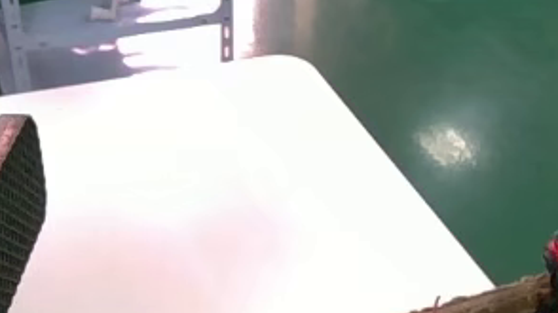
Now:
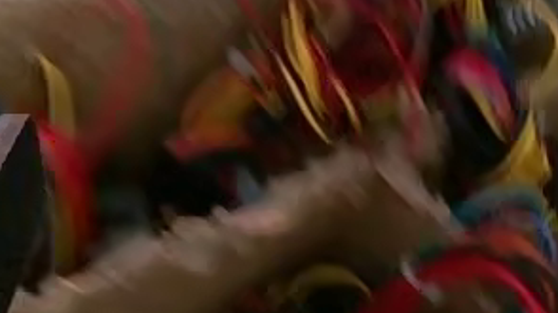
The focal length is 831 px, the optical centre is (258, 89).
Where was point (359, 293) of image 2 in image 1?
out of view
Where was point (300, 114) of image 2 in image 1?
out of view
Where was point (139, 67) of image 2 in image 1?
out of view
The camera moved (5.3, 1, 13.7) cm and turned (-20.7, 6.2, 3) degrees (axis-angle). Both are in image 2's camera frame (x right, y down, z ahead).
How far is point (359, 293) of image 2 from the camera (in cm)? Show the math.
Same point in image 1: out of view, so can't triangulate
Depth by eye ≈ 29.8 cm
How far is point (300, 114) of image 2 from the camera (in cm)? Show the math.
Same point in image 1: out of view, so can't triangulate
Depth by eye ≈ 29.6 cm
